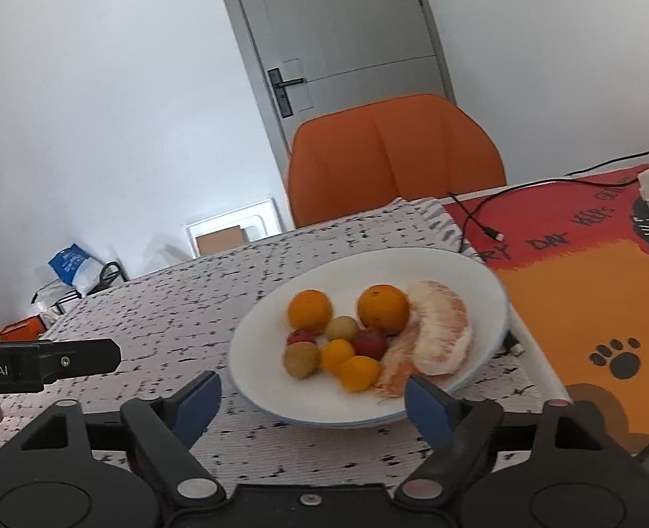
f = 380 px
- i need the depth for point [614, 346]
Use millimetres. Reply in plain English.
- In this image, the depth of point [614, 346] is roughly 216 millimetres.
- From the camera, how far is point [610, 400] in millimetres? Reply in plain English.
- Point [610, 400] is at a depth of 180 millimetres.
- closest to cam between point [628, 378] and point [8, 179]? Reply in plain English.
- Out of point [628, 378] and point [8, 179], closest to the camera is point [628, 378].
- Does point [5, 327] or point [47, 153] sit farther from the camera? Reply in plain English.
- Between point [5, 327] and point [47, 153], the one lying at greater depth is point [5, 327].
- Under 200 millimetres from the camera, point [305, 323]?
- No.
